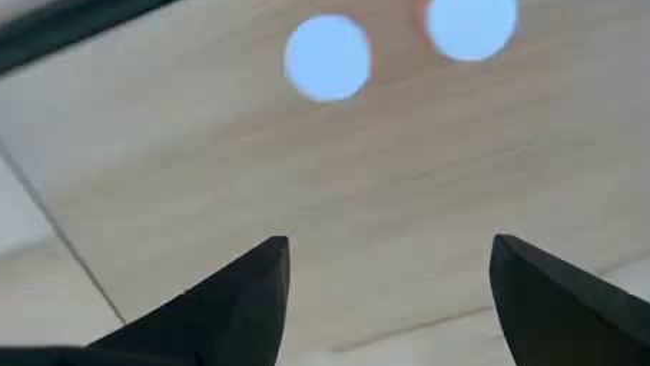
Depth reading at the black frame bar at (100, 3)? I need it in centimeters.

20.5

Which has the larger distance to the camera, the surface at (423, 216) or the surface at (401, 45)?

surface at (423, 216)

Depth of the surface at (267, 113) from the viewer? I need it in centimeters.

20.9

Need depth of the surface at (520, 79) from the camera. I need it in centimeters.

20.0

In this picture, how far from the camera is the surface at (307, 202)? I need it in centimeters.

22.7

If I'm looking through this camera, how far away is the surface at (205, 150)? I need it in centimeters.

21.8

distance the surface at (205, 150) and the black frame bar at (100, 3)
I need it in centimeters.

7.8

